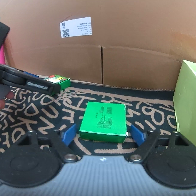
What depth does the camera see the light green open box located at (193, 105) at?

11.6cm.

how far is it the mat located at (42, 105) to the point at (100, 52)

17.1cm.

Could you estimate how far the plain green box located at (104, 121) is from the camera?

14.0cm.

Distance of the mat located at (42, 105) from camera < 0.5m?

Yes.

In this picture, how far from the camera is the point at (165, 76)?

21.3cm.

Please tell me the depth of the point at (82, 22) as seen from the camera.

20.3cm.

